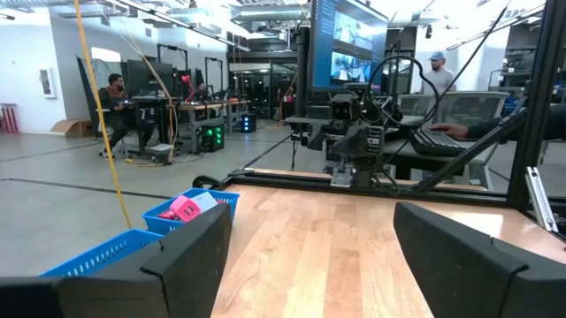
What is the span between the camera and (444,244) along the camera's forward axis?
7.8cm

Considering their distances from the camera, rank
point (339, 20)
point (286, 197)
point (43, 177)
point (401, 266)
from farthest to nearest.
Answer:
point (43, 177), point (339, 20), point (286, 197), point (401, 266)

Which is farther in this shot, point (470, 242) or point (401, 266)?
point (401, 266)

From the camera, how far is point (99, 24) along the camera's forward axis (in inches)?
177.57

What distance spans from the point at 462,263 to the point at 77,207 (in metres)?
3.201

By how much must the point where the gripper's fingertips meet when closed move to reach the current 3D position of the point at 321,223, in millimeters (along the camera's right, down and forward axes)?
(64, 106, 483)

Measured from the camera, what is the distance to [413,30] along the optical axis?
15.828 feet

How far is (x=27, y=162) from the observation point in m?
3.913

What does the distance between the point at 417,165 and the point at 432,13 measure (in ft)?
16.004

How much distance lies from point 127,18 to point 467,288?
5897mm

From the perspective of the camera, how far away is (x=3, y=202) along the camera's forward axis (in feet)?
8.674

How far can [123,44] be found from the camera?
476.1 centimetres

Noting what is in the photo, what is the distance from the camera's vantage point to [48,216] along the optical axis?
2378mm

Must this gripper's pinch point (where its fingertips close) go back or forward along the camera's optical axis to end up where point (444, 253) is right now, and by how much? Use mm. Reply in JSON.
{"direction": "back", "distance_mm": 31}

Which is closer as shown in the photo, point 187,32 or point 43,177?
point 43,177

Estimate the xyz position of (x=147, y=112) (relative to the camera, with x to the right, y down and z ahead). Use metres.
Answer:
(-1.835, -0.663, 3.785)

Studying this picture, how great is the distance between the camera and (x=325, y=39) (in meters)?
1.161

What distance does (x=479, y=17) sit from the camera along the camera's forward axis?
4.589 metres

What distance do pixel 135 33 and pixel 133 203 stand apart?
3506 millimetres

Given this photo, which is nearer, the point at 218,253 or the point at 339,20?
the point at 218,253

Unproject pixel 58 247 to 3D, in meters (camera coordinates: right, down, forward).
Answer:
(-1.553, 0.585, 1.940)

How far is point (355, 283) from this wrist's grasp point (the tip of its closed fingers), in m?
0.344

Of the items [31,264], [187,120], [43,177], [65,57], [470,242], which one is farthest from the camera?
[65,57]

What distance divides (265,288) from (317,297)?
73mm

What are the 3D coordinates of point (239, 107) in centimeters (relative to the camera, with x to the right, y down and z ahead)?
(-91.3, -109.0, 566.1)

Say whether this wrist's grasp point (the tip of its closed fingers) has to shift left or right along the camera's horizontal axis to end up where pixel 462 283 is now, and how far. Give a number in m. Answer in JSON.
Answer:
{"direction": "right", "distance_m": 0.035}

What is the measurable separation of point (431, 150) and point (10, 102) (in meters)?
6.874
